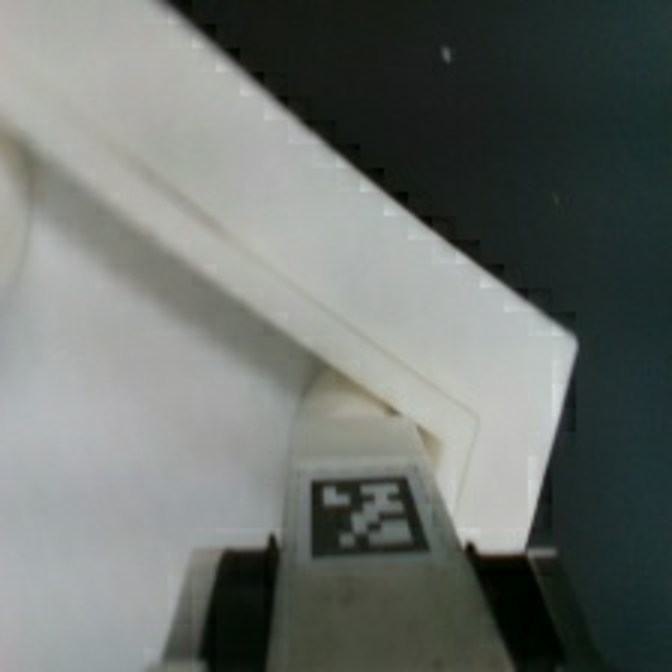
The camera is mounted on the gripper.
Query: distance from camera to pixel 649,532? Tell me briefly.
Result: It's about 163 millimetres away.
Query: Depth-wise, which is further back, pixel 646,211 or pixel 568,367? Tell me briefly.
Result: Pixel 646,211, I'd say.
Query: Estimate the distance between the camera and pixel 379,43. Tell me briefly.
Result: 138 millimetres, roughly.
Query: Is the large white rimmed panel at 151,421 less than 300 millimetres from the camera? Write 1 for yes and 0 for no.
Result: 1
Query: What's the distance to pixel 460,70 from the camera position? Tell me briefly.
Result: Estimated at 141 millimetres.
Query: If I'm looking through this camera, how far away is pixel 598,250? Tell me briefly.
Result: It's 150 millimetres away.
